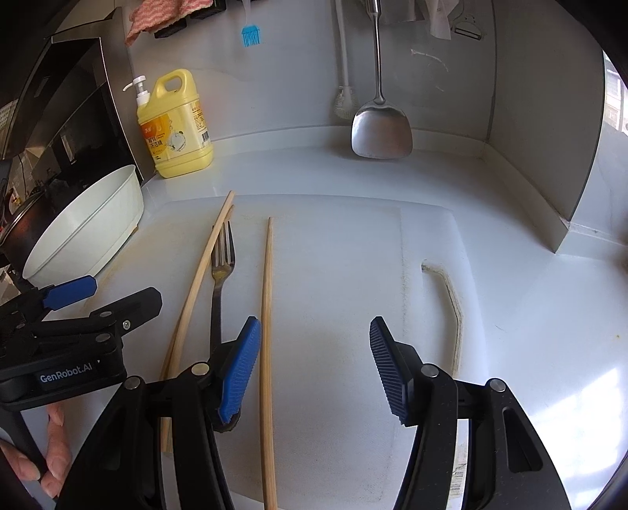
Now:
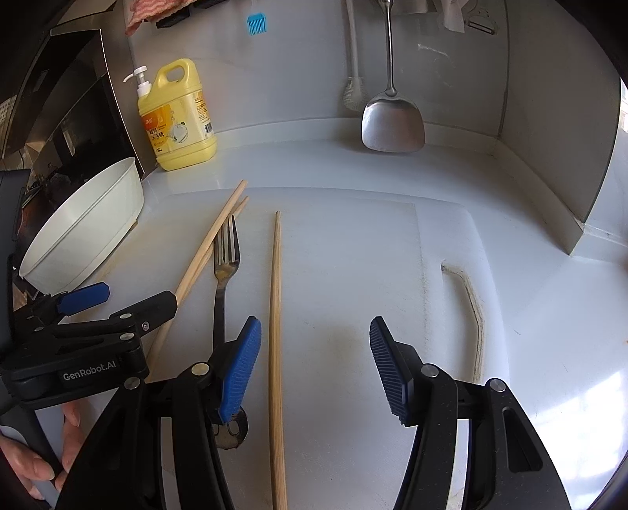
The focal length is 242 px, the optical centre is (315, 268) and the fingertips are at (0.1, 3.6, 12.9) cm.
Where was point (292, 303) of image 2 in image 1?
[283, 302]
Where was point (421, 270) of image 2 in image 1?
[402, 269]
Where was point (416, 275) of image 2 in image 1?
[397, 274]
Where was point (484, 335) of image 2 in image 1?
[462, 329]
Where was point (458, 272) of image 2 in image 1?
[438, 270]
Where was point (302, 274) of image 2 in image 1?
[293, 275]
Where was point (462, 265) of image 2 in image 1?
[442, 264]
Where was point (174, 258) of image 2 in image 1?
[174, 261]
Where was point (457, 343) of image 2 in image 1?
[435, 337]
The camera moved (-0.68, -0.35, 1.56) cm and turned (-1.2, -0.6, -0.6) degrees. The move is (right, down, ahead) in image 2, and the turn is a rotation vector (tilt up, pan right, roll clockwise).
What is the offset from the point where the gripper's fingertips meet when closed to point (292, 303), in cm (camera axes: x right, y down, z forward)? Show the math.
In image 1: (283, 302)
Lens distortion: small
Corrected for the turn = (283, 302) rotated by (1.2, 0.6, 0.6) degrees = (285, 296)
Shift in x = 285 - 292 = -7 px, too small to triangulate
Estimated depth ≈ 15.6 cm
Right of the camera = (x - centre x) × depth / focal length = (292 - 315) × 15.6 / 242 = -1.5 cm
Down from the camera = (y - centre y) × depth / focal length = (303 - 268) × 15.6 / 242 = 2.3 cm
From the fingertips = (right, down, depth) - fingertips = (-1.5, 2.3, 15.6) - (0.1, 3.6, 12.9) = (-1.6, -1.3, 2.7) cm
Between the fingers? no
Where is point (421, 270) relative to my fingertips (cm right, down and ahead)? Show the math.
In image 1: (402, 269)
Lens distortion: too large to triangulate
Estimated depth ≈ 16.3 cm
Right of the camera ≈ 7.6 cm
Down from the camera ≈ 0.1 cm
From the fingertips = (right, down, depth) - fingertips = (7.6, 0.1, 16.3) - (0.1, 3.6, 12.9) = (7.5, -3.5, 3.4) cm
Between the fingers? no
